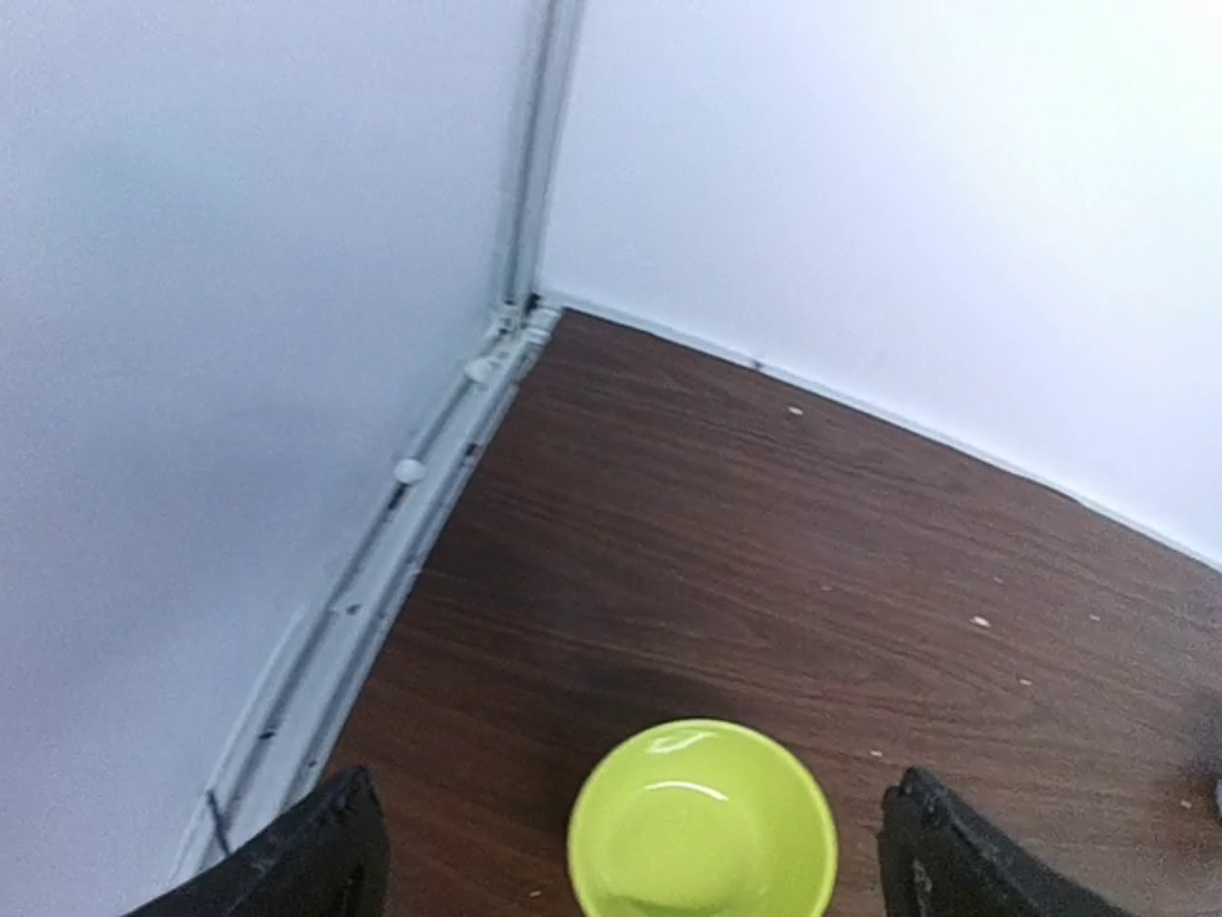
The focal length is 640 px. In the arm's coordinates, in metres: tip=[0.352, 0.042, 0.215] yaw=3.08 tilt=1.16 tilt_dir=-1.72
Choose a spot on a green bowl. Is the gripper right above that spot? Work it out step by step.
Green bowl: at (701, 820)
Going straight down, the gripper lands at: (538, 896)
Error right in the picture ≈ 0.073 m
Error up in the picture ≈ 0.038 m
Picture right, in the arm's axes = (cos(yaw), sin(yaw)) = (cos(3.08), sin(3.08)) = (-0.998, 0.062)
Picture up, in the arm's axes = (-sin(yaw), cos(yaw)) = (-0.062, -0.998)
Move = error right × picture right + error up × picture up = 0.073 × (-0.998, 0.062) + 0.038 × (-0.062, -0.998) = (-0.075, -0.033) m
Goal = tip + move = (0.352, 0.042) + (-0.075, -0.033) = (0.277, 0.009) m
Length of the move = √((-0.075)² + (-0.033)²) = 0.082 m
Lined up (within 0.02 m)? 0.082 ≥ 0.02, so no
